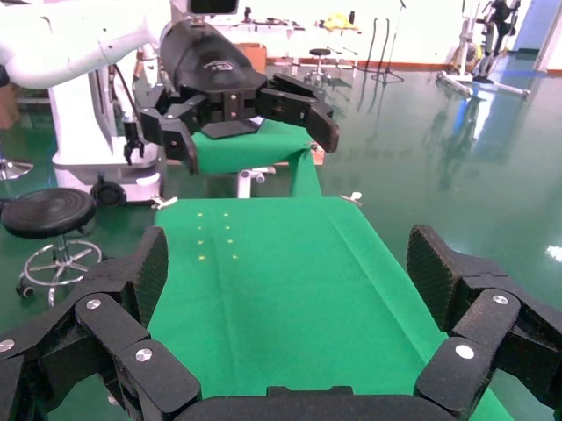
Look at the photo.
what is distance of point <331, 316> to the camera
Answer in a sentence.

The estimated depth of point <331, 316> from the camera is 72 centimetres.

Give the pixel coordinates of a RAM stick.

I can't tell, because I don't see any RAM stick.

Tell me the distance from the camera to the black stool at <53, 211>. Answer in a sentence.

The camera's distance to the black stool at <53, 211> comes out to 122 centimetres.

